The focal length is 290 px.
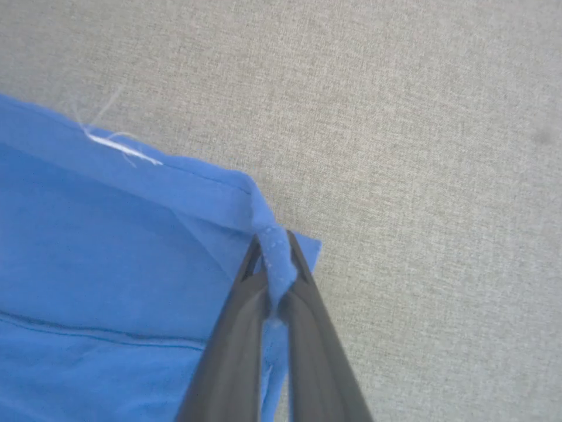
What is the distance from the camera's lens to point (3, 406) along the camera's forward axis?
13.9 cm

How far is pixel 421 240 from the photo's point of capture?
0.558ft

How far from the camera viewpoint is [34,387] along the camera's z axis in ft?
0.465

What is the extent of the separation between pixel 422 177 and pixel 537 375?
0.135 meters

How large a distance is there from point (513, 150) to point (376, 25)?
11.6cm

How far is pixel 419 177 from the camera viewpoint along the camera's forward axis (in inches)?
6.86

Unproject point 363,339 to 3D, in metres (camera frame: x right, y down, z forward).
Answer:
(0.046, 0.071, 0.163)

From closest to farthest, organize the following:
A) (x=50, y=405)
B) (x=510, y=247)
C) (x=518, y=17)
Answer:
(x=50, y=405) < (x=510, y=247) < (x=518, y=17)

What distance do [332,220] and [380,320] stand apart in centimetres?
6.1

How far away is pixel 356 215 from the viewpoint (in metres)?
0.168

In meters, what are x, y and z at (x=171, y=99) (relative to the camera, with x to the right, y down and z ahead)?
(-0.064, -0.066, 0.167)

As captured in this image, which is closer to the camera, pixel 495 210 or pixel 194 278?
pixel 194 278

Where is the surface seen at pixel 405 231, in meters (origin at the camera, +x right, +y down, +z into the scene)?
(0.071, 0.012, 0.170)

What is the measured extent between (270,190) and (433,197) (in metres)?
0.095

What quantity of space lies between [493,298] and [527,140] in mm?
100

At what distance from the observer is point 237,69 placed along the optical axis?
173mm

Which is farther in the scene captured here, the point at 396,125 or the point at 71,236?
the point at 396,125

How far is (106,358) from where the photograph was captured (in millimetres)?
145

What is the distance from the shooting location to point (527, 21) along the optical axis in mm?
203

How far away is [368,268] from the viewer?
0.166 m

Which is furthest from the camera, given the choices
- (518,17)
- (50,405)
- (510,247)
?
(518,17)

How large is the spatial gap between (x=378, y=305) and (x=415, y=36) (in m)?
0.170

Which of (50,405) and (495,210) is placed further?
(495,210)
